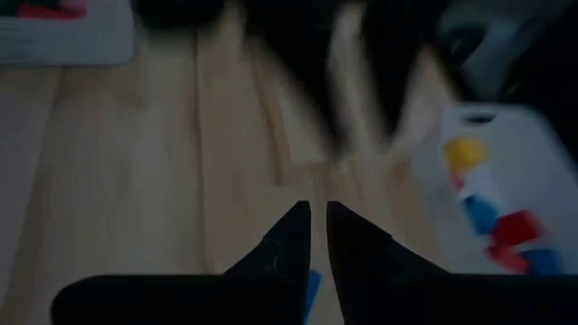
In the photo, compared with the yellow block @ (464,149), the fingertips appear lower.
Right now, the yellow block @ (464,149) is 31.8 centimeters from the gripper tips.
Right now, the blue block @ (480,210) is 28.5 centimeters from the gripper tips.
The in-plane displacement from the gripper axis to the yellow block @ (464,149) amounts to 19.8 centimeters to the right and 5.3 centimeters down.
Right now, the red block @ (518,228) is 32.5 centimeters from the gripper tips.
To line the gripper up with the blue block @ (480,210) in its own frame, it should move 19.3 centimeters to the right and 10.3 centimeters down.
